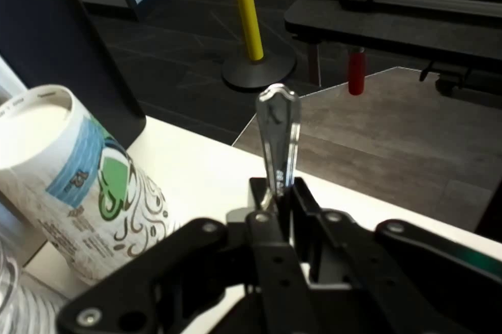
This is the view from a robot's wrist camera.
1. How far should the jaws open to grab the silvery handle? (Unit: metres) Digits only.
0.016
2. What's the real length of the silvery handle, longest dimension? (Unit: metres) Digits only.
0.050
3. Say how far the silvery handle seen at x=279, y=124 is from the upturned cup seen at x=102, y=179. (Unit: metres) Digits only.
0.104
4. What's farther from the viewpoint: the upturned cup or the silvery handle?
upturned cup
